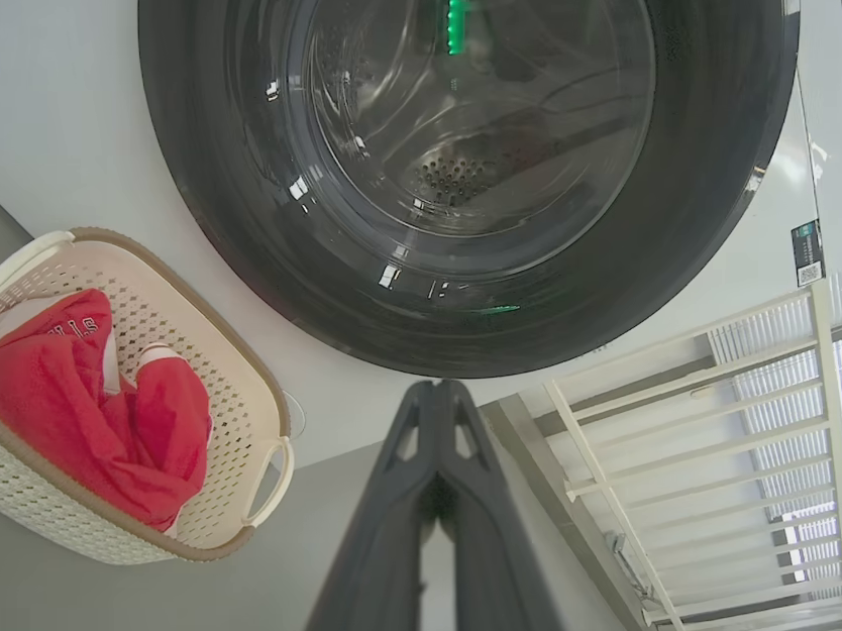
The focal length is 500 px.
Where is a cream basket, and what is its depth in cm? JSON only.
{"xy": [74, 260], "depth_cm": 42.0}
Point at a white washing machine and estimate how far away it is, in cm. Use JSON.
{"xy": [478, 170], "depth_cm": 45.3}
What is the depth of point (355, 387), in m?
0.559
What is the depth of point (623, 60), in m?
0.371
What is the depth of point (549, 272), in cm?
43.7
